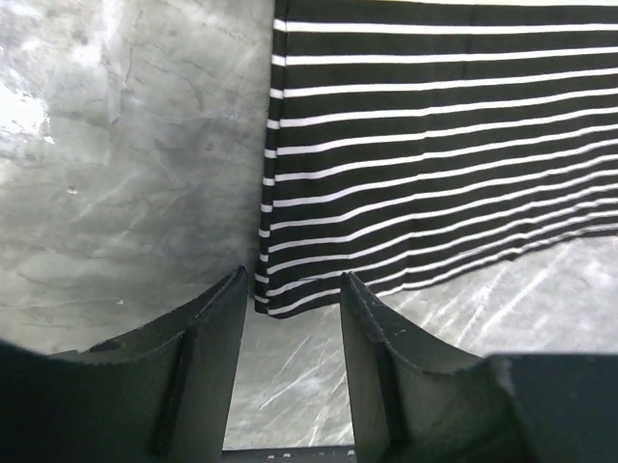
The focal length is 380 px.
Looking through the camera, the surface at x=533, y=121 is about 18 centimeters away.
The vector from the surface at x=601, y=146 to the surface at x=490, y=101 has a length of 10 centimeters.
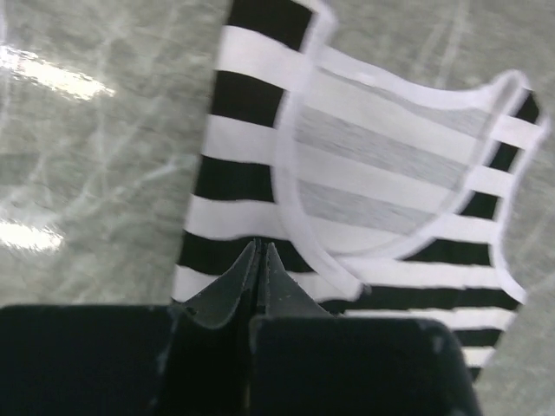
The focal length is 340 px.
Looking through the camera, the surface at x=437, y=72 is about 21 centimeters away.
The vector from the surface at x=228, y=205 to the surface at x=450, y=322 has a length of 22 centimeters.
